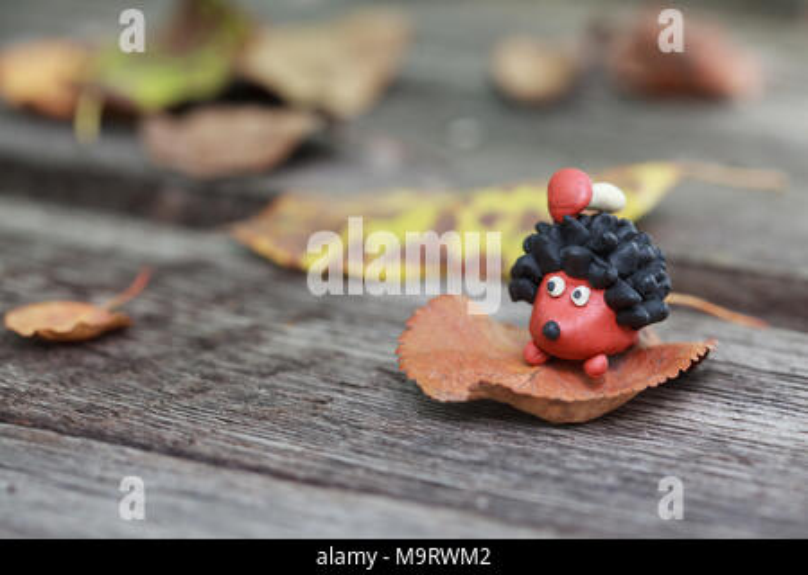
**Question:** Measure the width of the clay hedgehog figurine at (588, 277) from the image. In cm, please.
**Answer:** I'd estimate 2.9 cm.

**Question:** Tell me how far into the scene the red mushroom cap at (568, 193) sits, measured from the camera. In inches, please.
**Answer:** Maybe 10.2 in.

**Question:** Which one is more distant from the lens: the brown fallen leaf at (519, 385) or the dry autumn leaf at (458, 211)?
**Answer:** The dry autumn leaf is the more distant one.

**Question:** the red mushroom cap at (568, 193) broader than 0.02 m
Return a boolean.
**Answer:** False

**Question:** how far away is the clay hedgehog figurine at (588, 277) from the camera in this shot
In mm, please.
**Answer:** Approximately 259 mm.

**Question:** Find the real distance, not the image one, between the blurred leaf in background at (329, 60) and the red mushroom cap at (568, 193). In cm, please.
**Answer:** It's about 19.2 cm.

